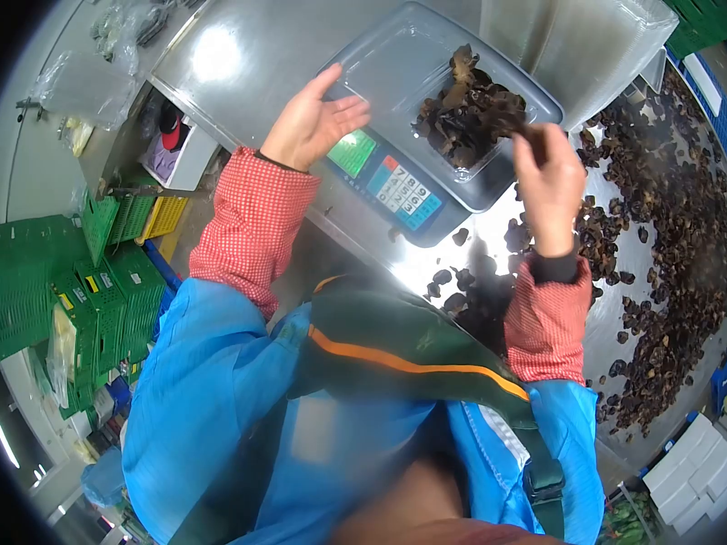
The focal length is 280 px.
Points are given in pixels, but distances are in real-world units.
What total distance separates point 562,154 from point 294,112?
10.29 inches

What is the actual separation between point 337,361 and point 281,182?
0.552ft

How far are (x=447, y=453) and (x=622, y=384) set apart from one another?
692 mm

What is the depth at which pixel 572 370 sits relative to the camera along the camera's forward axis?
25.0cm

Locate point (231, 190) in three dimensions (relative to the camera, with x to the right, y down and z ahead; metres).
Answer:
(-0.129, -0.078, 0.241)

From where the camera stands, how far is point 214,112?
1.640 feet

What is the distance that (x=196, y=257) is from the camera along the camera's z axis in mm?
280

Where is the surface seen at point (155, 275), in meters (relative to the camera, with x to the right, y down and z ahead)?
(-1.165, 0.018, 1.239)

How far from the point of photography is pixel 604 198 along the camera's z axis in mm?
403

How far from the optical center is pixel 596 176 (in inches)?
15.68

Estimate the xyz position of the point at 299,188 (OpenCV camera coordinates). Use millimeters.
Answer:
(-65, -83, 266)

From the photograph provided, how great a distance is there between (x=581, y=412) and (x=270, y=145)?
0.436 metres

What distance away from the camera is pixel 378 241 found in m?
0.517

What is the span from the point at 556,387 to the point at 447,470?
195mm

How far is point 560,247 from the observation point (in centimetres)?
22.8

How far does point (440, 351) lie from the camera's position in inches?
9.69

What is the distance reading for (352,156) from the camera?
432mm
